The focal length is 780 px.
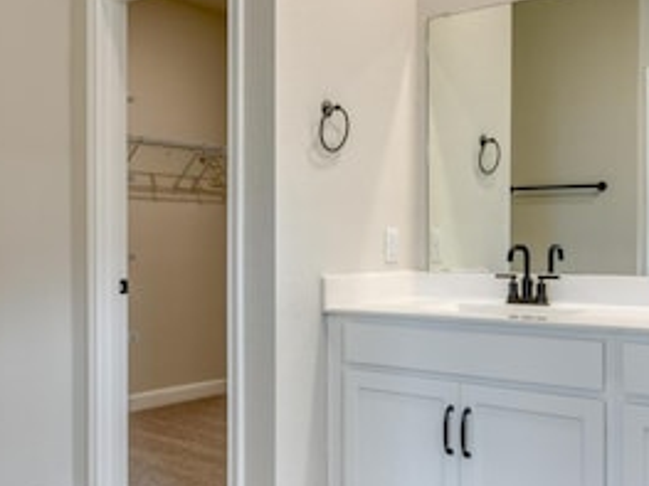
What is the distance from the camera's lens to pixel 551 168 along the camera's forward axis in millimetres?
2634

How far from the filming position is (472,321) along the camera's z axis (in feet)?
7.28

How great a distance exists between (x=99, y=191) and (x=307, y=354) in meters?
1.11

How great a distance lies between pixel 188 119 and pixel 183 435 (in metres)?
2.07

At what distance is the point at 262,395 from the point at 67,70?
5.19 ft

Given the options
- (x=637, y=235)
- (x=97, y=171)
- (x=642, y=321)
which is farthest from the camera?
(x=97, y=171)

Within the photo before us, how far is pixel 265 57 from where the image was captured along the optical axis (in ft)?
8.05

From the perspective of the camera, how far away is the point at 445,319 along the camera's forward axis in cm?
227

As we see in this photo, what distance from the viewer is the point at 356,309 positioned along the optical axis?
2.51 meters

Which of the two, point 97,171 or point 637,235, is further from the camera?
point 97,171

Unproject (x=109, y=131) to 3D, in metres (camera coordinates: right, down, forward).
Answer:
(-0.81, -0.43, 3.08)

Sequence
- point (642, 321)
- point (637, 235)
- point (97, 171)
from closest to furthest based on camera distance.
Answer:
point (642, 321)
point (637, 235)
point (97, 171)

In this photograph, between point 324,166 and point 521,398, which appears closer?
point 521,398

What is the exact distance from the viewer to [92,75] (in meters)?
3.08

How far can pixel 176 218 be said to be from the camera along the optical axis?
5.25m

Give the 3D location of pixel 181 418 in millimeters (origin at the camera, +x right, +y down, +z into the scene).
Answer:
(-844, 1054, 4813)

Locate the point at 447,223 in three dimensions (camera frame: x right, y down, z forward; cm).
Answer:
(47, -7, 287)

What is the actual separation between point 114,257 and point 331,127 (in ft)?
3.49

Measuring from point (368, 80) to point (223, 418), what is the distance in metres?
2.69

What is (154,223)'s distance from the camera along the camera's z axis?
5118 mm

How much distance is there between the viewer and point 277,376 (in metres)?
2.46

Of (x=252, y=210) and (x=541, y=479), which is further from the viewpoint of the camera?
(x=252, y=210)

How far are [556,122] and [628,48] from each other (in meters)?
0.34
